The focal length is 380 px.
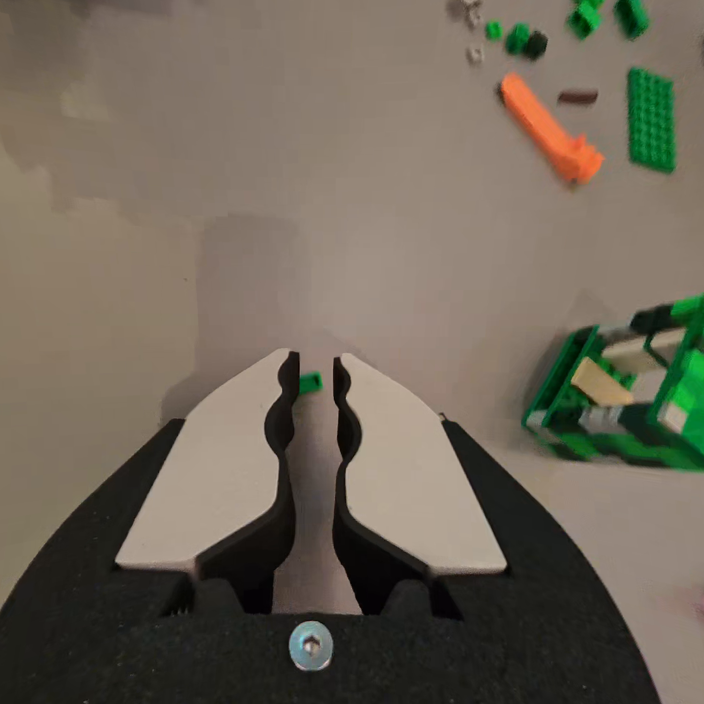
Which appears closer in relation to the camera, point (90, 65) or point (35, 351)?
point (35, 351)

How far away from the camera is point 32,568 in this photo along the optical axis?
54 millimetres

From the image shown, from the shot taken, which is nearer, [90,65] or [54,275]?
[54,275]

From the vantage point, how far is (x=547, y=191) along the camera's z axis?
235mm

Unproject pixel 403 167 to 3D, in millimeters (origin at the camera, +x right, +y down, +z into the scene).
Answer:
(24, -93, 206)

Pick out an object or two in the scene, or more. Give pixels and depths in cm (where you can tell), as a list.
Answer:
- square green frame build (654, 383)
- green plate (652, 120): 26.8 cm

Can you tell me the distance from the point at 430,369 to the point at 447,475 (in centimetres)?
11.0

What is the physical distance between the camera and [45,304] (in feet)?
0.449

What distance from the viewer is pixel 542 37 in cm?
24.4

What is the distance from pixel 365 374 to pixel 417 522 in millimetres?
51

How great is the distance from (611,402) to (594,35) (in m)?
0.238

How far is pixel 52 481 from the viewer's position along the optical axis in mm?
125

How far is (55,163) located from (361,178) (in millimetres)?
133

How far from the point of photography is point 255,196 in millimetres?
176

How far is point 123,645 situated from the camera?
0.141 feet

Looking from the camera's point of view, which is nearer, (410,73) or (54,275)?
(54,275)

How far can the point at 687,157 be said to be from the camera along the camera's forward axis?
0.282m

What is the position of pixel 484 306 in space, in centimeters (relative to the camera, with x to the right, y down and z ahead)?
(6.7, -2.2, 20.6)
